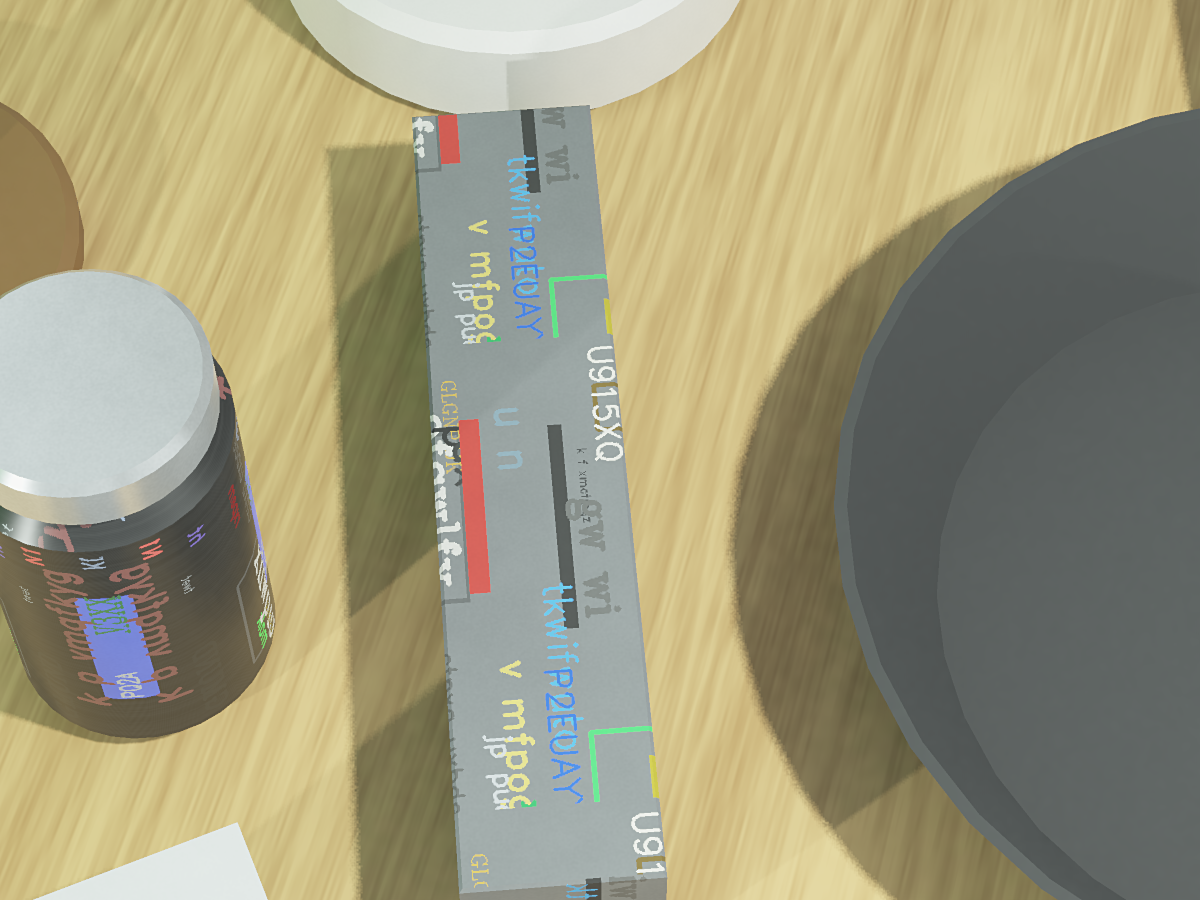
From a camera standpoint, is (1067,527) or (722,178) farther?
(722,178)

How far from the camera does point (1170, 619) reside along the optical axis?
70.4cm

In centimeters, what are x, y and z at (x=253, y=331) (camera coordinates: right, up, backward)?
(-8.8, 3.0, -75.3)

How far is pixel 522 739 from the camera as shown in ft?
2.130

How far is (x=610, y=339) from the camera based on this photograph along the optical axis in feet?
2.308

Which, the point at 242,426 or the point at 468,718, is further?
the point at 242,426

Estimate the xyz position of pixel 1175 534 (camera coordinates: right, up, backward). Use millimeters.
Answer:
(138, -20, -717)

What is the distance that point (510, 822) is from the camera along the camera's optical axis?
2.096ft

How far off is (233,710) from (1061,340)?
0.224 m

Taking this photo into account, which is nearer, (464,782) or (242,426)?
(464,782)

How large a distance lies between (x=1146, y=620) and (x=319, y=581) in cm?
19.7

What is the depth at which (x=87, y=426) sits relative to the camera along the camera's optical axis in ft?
1.985

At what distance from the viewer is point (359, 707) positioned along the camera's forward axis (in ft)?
2.290

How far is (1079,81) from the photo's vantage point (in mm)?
794

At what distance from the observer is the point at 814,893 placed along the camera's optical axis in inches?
26.50

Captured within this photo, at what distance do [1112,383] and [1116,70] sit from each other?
0.336 feet

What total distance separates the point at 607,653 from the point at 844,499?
0.065 metres
